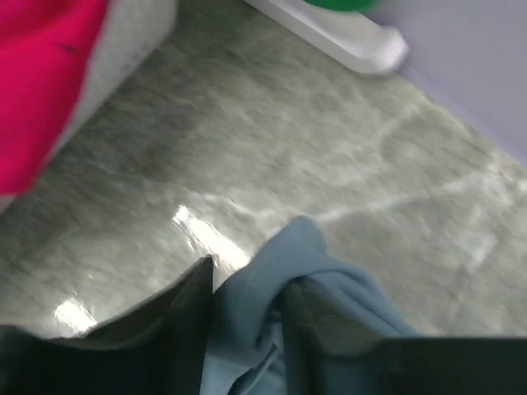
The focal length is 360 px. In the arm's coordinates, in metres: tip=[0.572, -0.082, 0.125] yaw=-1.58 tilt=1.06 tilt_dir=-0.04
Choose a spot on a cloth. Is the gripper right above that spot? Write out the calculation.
Cloth: at (28, 46)
Going straight down, the gripper lands at: (244, 276)
Error right in the picture ≈ -0.088 m
Error up in the picture ≈ 0.083 m
Picture right, in the arm's axes = (cos(yaw), sin(yaw)) = (cos(-1.58), sin(-1.58)) = (-0.009, -1.000)
Picture up, in the arm's axes = (-sin(yaw), cos(yaw)) = (1.000, -0.009)
Move = error right × picture right + error up × picture up = -0.088 × (-0.009, -1.000) + 0.083 × (1.000, -0.009) = (0.084, 0.087) m
Goal = tip + move = (0.572, -0.082) + (0.084, 0.087) = (0.656, 0.005) m
Length of the move = √(0.084² + 0.087²) = 0.121 m
Lined up (within 0.02 m)? 0.121 ≥ 0.02, so no
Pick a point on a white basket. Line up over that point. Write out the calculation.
White basket: at (137, 25)
Going straight down, the gripper lands at: (244, 276)
Error right in the picture ≈ -0.071 m
Error up in the picture ≈ 0.152 m
Picture right, in the arm's axes = (cos(yaw), sin(yaw)) = (cos(-1.58), sin(-1.58)) = (-0.009, -1.000)
Picture up, in the arm's axes = (-sin(yaw), cos(yaw)) = (1.000, -0.009)
Move = error right × picture right + error up × picture up = -0.071 × (-0.009, -1.000) + 0.152 × (1.000, -0.009) = (0.153, 0.070) m
Goal = tip + move = (0.572, -0.082) + (0.153, 0.070) = (0.725, -0.012) m
Length of the move = √(0.153² + 0.070²) = 0.168 m
Lined up already (within 0.02 m)? 0.168 ≥ 0.02, so no
